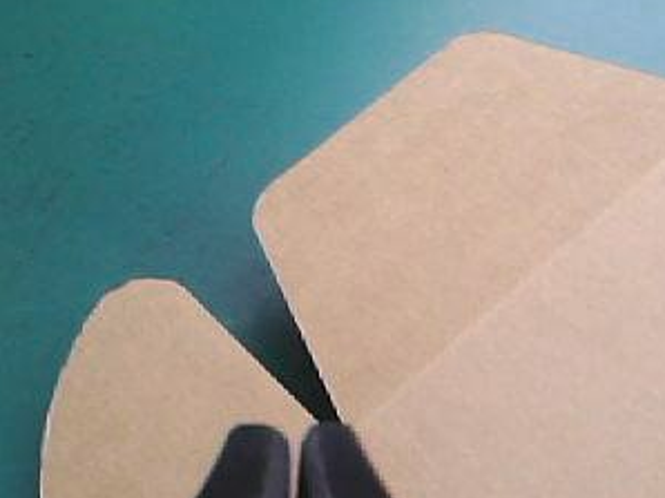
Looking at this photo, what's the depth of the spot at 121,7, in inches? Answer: Approx. 20.4in
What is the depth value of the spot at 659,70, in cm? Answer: Approx. 53.3cm
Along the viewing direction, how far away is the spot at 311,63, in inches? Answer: Approx. 20.1in
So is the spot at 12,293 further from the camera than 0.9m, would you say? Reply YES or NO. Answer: NO
